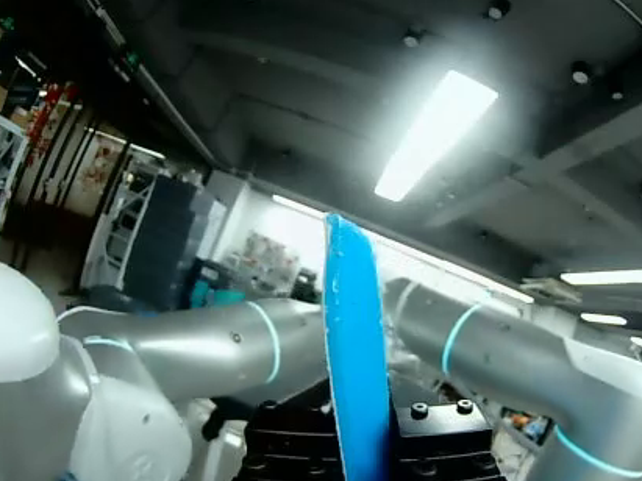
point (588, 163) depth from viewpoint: 2.1 m
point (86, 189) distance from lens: 3.8 m
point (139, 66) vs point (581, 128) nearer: Point (581, 128)
